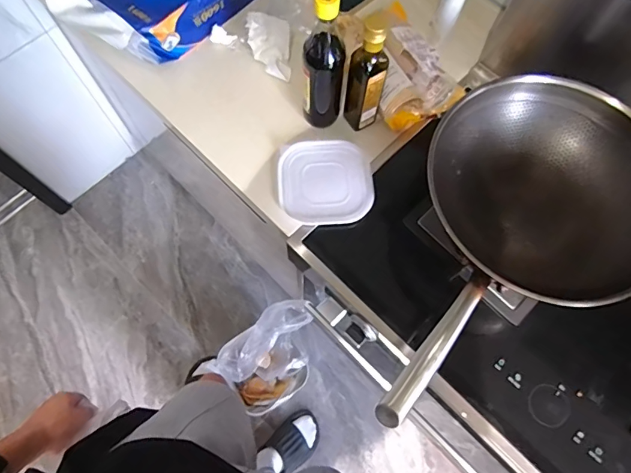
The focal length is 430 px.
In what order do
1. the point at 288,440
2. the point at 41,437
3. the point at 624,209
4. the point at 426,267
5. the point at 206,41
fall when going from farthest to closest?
the point at 288,440
the point at 426,267
the point at 206,41
the point at 624,209
the point at 41,437

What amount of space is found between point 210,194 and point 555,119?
1215mm

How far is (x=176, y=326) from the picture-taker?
58.74 inches

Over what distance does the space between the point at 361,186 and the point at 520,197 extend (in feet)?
0.807

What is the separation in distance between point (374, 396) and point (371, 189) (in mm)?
888

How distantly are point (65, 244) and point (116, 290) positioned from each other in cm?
29.8

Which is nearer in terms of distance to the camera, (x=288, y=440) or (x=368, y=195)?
(x=368, y=195)

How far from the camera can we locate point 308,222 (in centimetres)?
70.9

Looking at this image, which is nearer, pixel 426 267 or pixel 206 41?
pixel 206 41

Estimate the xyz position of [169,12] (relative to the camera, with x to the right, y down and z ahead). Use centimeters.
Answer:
(-24.9, -38.2, 73.9)

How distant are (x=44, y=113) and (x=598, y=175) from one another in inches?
57.21

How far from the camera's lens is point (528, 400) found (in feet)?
2.094

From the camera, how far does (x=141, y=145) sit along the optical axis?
1.683 m

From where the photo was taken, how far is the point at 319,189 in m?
0.724

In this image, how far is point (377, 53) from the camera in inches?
24.23

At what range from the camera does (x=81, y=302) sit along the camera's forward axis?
5.008 feet

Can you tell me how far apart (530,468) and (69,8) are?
99.3 centimetres

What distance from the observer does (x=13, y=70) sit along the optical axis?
1150 mm

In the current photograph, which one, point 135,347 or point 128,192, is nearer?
point 135,347

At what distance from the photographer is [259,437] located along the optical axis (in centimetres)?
136.0

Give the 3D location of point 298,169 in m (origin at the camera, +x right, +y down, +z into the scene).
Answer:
(-0.029, -0.114, 0.739)

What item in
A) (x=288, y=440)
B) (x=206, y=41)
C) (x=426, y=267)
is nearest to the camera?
(x=206, y=41)

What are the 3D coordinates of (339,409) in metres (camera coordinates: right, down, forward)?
(0.078, 0.556, 1.397)
